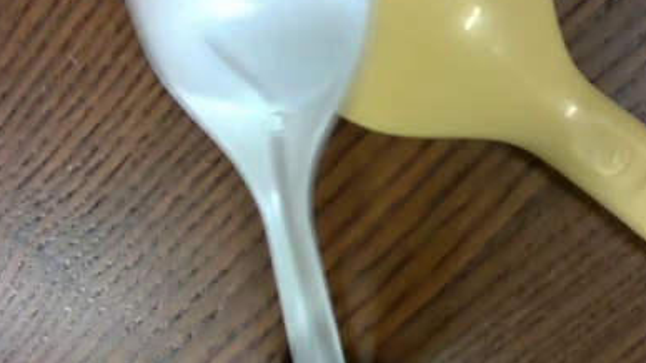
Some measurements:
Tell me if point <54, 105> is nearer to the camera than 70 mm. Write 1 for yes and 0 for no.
0
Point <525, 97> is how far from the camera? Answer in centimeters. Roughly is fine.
8
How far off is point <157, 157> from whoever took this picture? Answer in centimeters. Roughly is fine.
9
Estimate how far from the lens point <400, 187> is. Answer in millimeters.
87
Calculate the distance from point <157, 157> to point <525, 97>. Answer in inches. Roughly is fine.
2
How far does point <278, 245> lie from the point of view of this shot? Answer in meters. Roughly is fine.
0.09
